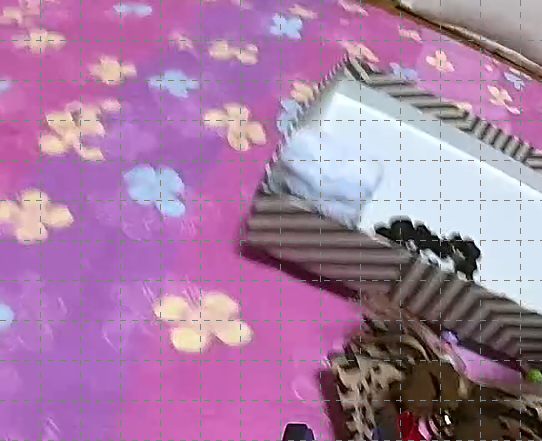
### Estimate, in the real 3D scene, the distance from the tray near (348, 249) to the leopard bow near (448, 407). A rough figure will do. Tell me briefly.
I get 9 cm.

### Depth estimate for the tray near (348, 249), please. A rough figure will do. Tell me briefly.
Its depth is about 24 cm.

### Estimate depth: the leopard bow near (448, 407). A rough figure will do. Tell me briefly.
Approximately 20 cm.

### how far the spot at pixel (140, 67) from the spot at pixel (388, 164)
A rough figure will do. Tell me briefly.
Close to 21 cm.

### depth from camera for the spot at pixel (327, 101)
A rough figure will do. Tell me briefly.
That's 39 cm.

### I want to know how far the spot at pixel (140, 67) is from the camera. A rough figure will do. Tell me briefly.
40 cm from the camera.

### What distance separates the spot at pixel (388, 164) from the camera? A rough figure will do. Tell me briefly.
It's about 37 cm away.

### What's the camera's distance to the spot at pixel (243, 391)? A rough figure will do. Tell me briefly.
Approximately 21 cm.

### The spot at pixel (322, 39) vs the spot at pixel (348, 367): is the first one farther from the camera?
yes

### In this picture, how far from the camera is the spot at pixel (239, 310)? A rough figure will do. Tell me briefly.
Depth: 25 cm.

